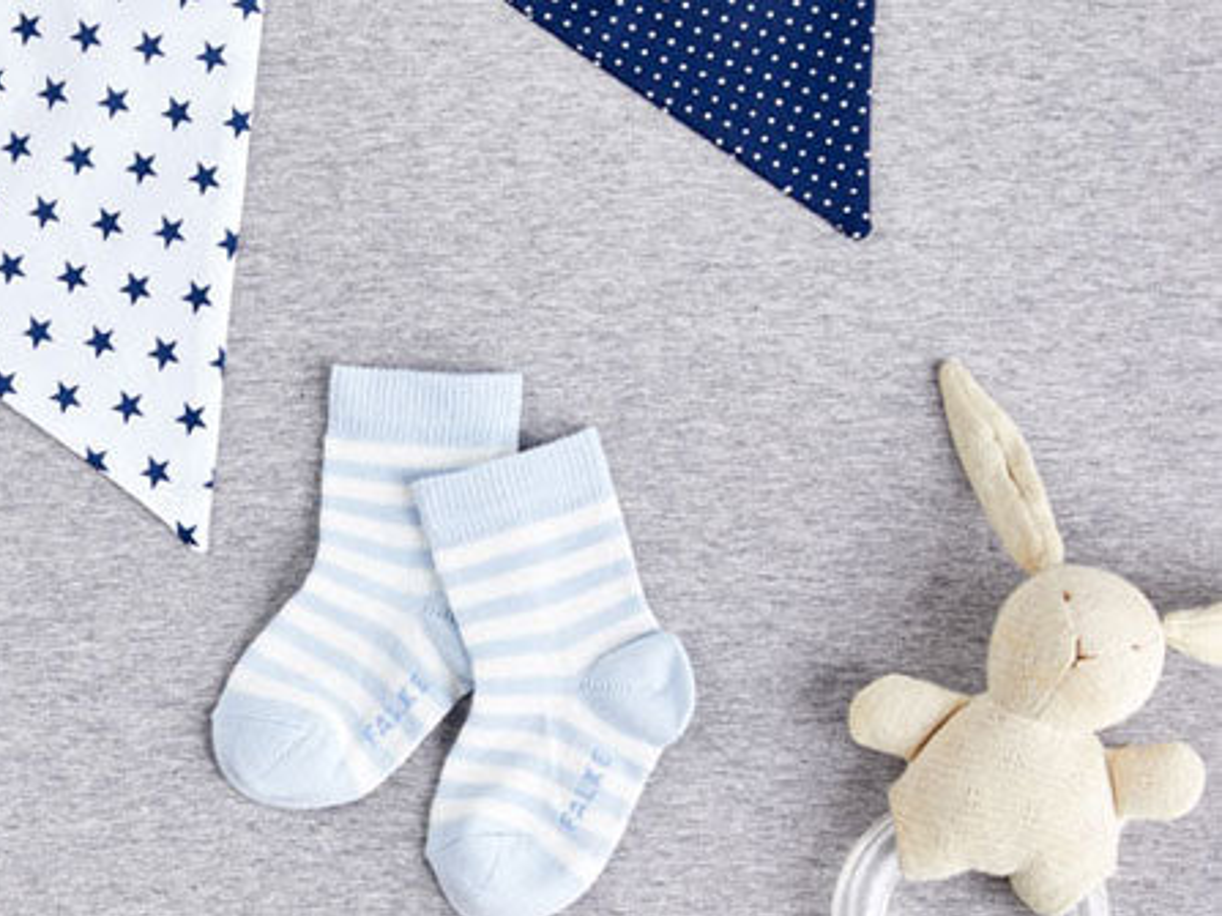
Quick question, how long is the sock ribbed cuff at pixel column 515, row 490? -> 5.1 centimeters
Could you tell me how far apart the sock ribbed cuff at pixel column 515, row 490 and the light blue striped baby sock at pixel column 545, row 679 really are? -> 5.1 centimeters
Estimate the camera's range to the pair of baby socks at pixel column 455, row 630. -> 63.1 centimeters
